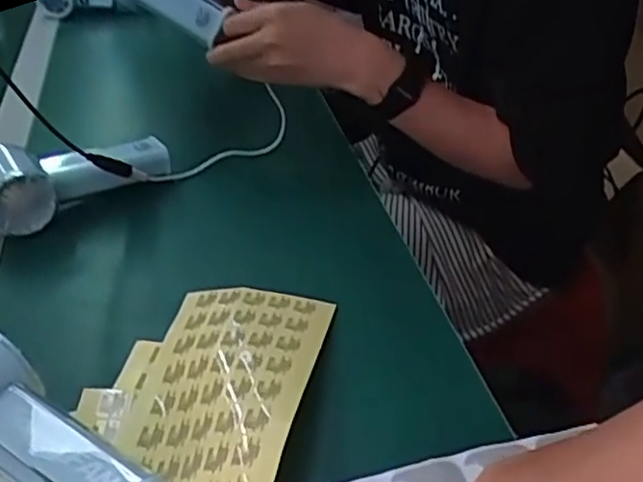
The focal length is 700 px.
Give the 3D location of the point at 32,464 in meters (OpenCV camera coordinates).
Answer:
(-0.138, 0.107, 0.341)

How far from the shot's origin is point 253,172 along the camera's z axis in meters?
0.62

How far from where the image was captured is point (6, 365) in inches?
14.82

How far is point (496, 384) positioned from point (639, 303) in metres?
0.22

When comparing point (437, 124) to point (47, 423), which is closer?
point (47, 423)

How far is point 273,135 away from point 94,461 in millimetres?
372

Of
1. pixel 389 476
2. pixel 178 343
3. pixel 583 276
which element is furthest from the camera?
pixel 583 276

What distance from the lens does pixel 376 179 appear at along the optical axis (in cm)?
86.8

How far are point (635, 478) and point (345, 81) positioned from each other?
0.43 metres

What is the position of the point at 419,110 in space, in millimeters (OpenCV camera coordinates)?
(84, -111, 598)

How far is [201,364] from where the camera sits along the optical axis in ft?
1.36

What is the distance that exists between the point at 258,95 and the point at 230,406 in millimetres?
333

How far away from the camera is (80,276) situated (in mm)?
524

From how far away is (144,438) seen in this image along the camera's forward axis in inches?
15.26

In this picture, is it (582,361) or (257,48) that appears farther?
(582,361)

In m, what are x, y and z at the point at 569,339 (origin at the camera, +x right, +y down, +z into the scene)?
(0.332, 0.132, 0.928)

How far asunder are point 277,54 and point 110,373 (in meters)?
0.28

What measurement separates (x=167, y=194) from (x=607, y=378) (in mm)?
677

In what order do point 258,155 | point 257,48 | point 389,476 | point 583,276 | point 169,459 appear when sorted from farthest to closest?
point 583,276, point 258,155, point 257,48, point 169,459, point 389,476

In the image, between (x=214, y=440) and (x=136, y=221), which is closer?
(x=214, y=440)

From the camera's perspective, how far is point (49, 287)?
516 millimetres

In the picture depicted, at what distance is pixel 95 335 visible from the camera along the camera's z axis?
0.47 metres

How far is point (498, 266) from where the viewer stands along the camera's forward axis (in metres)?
0.77
